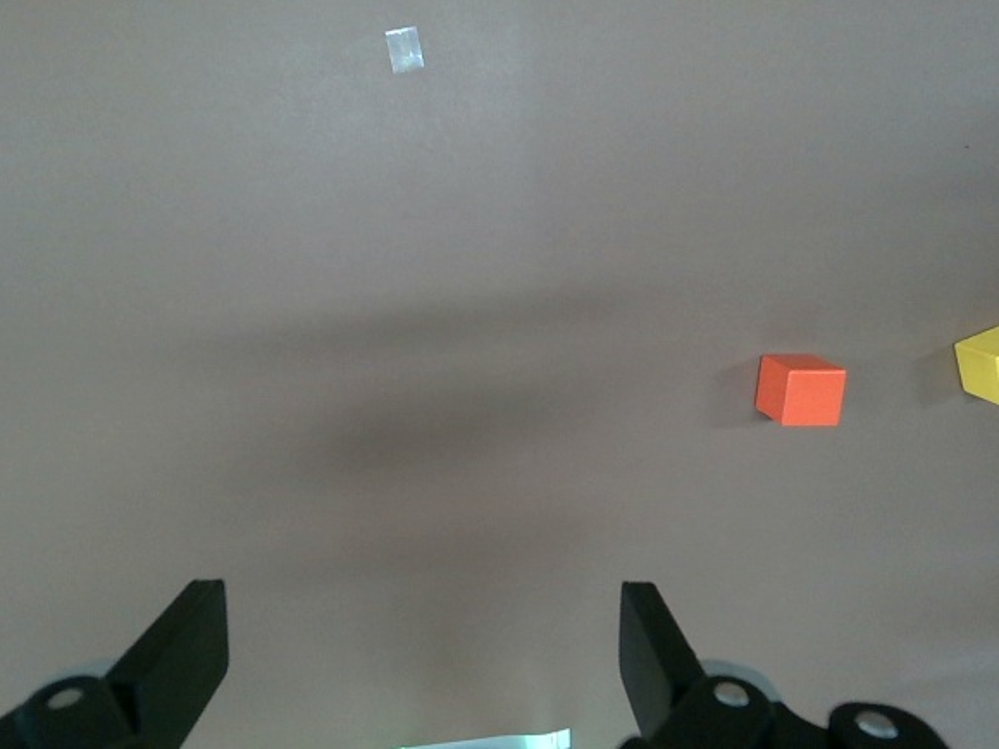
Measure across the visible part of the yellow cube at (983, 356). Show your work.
Actual size ≈ 6.1 cm
Opposite edges: (983, 331), (983, 400)
Size in pixels = 400 − 331 = 69 px
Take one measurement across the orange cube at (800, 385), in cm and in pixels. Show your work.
Actual size ≈ 6.0 cm
Opposite edges: (800, 355), (800, 426)
Size in pixels = 426 − 355 = 71 px
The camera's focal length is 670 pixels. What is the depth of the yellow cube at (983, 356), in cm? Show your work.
Distance from the camera = focal length × actual size / size in pixels = 670 × 6.1 / 69 = 59.2 cm
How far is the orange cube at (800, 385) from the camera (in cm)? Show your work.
Distance from the camera = focal length × actual size / size in pixels = 670 × 6.0 / 71 = 56.6 cm
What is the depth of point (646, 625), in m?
0.128
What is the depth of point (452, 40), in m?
0.505
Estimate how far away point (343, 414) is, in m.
0.568
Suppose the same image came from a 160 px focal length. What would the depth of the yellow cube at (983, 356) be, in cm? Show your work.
Distance from the camera = focal length × actual size / size in pixels = 160 × 6.1 / 69 = 14.1 cm
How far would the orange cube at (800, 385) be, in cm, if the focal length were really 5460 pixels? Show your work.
Distance from the camera = focal length × actual size / size in pixels = 5460 × 6.0 / 71 = 461.4 cm
